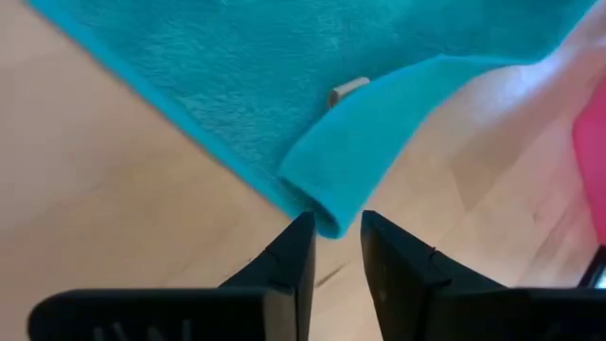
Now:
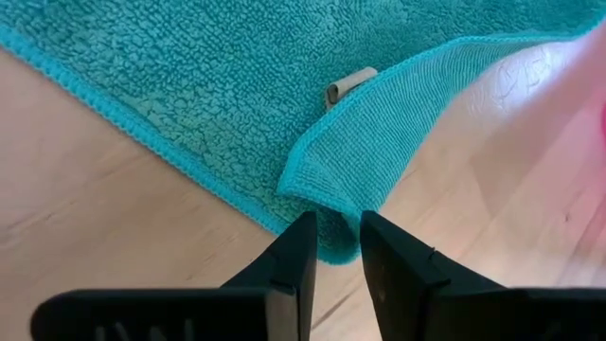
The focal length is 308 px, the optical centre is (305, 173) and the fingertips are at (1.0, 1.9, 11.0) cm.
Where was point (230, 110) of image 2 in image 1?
[254, 110]
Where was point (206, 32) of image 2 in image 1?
[239, 48]
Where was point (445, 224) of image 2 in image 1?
[424, 215]
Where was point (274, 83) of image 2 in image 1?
[288, 90]
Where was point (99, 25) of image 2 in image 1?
[161, 41]
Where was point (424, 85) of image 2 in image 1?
[411, 96]
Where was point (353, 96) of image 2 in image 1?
[351, 102]
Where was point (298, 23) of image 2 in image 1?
[310, 42]
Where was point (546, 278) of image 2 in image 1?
[515, 269]
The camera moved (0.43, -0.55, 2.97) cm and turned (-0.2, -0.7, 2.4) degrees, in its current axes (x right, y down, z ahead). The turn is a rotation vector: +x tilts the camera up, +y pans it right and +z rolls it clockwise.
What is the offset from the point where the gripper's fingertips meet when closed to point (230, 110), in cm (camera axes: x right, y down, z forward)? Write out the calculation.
In image 1: (254, 110)
Lens distortion: small
Corrected for the turn = (254, 110) rotated by (0.2, 0.7, -2.4) degrees = (255, 111)
Disparity in x = 255 − 230 = 25 px
Pixels from centre = 255 − 305 = -50 px
Depth = (focal length × move right − pixels from centre × move ahead) / disparity = (308 × 0.43 − (-50) × 2.97) / 25 = (132.44 − (-148.5)) / 25 = 280.94 / 25 = 11.2 cm
Right of the camera = (x − centre x) × depth / focal length = (230 − 305) × 11.2 / 308 = -2.7 cm
Down from the camera = (y − centre y) × depth / focal length = (110 − 173) × 11.2 / 308 = -2.3 cm
Offset = (right, down, depth) − fingertips = (-2.7, -2.3, 11.2) − (1.0, 1.9, 11.0) = (-3.7, -4.2, 0.2) cm
Would the fingertips close on that exact spot? no
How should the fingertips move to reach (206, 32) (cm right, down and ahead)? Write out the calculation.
In image 1: (239, 48)
Lens distortion: small
Corrected for the turn = (239, 48) rotated by (0.2, 0.7, -2.4) degrees = (238, 50)
Disparity in x = 238 − 206 = 32 px
Pixels from centre = 238 − 305 = -67 px
Depth = (focal length × move right − pixels from centre × move ahead) / disparity = (308 × 0.43 − (-67) × 2.97) / 32 = (132.44 − (-198.99)) / 32 = 331.43 / 32 = 10.4 cm
Right of the camera = (x − centre x) × depth / focal length = (206 − 305) × 10.4 / 308 = -3.3 cm
Down from the camera = (y − centre y) × depth / focal length = (32 − 173) × 10.4 / 308 = -4.8 cm
Offset = (right, down, depth) − fingertips = (-3.3, -4.8, 10.4) − (1.0, 1.9, 11.0) = (-4.3, -6.7, -0.6) cm
Would the fingertips close on that exact spot? no
